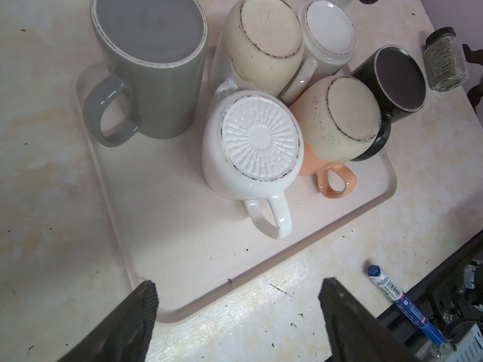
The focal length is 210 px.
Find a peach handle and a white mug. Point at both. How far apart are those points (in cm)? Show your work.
Peach handle: pixel (337, 167), depth ≈ 24.5 cm
White mug: pixel (257, 57), depth ≈ 19.3 cm
Gap in the image plane ≈ 13.4 cm
Depth gap = 24.5 - 19.3 = 5.2 cm
Straight-line distance = sqrt(gap in the image plane^2 + depth gap^2) = sqrt(13.4^2 + 5.2^2) = 14.4 cm
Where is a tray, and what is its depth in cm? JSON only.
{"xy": [193, 245], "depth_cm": 22.9}
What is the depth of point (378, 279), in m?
0.27
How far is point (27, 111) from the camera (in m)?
0.21
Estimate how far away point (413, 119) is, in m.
0.39
